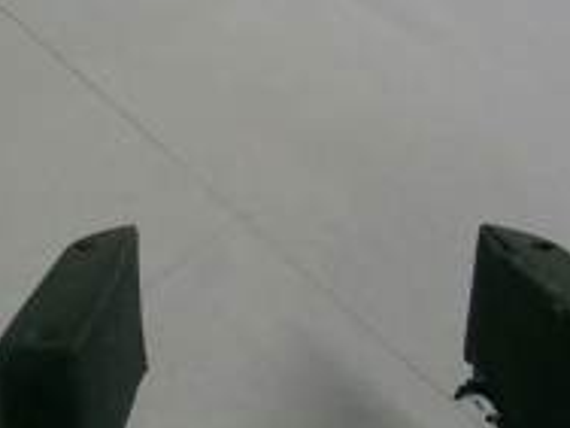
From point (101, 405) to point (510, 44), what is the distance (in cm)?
17.3

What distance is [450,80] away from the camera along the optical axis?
194mm

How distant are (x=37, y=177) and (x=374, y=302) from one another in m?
0.090

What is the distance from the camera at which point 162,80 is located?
0.622ft

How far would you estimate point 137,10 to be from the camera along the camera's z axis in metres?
0.208

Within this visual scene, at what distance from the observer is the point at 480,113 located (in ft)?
0.612

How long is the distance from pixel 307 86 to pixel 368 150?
0.028m

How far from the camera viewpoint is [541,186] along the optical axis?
172mm

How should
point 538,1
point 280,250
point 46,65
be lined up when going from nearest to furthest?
point 280,250, point 46,65, point 538,1

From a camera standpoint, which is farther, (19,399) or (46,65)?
(46,65)

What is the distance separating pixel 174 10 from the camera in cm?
20.8

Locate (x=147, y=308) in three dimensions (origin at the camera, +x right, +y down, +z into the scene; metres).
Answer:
(-0.031, 0.021, 0.146)

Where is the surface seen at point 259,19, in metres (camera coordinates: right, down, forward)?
(-0.008, -0.060, 0.207)

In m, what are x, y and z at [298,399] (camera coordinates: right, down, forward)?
(0.003, 0.038, 0.135)

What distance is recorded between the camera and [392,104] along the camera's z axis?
0.187 metres

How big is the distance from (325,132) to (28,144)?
8.0cm

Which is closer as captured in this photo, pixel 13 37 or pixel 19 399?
pixel 19 399

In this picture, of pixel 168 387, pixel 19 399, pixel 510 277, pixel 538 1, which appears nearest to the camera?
pixel 19 399

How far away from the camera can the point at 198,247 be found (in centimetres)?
15.6

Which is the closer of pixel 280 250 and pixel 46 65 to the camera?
pixel 280 250

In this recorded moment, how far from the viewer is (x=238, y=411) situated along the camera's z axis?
133 millimetres

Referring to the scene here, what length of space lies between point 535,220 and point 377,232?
40mm
